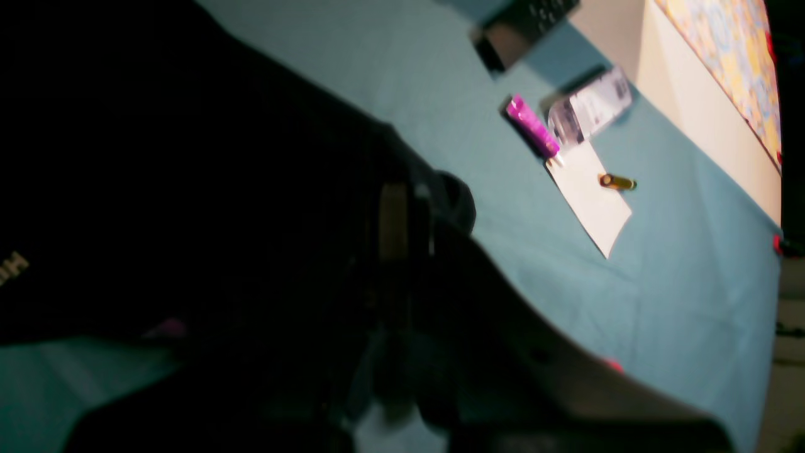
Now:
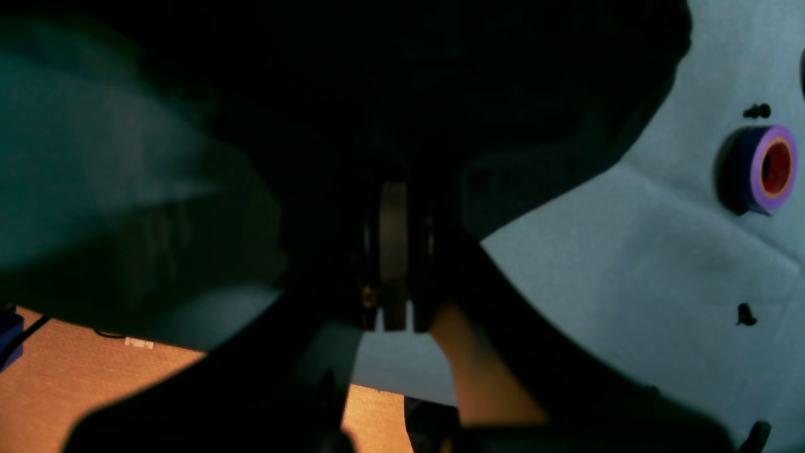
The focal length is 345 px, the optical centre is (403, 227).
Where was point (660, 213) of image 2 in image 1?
out of view
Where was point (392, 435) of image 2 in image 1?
out of view
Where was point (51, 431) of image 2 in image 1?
out of view
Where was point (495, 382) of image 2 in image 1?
on the gripper
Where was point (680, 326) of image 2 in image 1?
out of view
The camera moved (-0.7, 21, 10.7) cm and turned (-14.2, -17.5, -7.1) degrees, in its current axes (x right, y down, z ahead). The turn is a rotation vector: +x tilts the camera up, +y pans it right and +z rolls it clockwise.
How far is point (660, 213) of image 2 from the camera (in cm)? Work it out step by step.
In image 1: out of view, so can't triangulate
Depth ≈ 21.3 cm
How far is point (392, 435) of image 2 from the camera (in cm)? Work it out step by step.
In image 1: out of view, so can't triangulate
Depth ≈ 108.0 cm
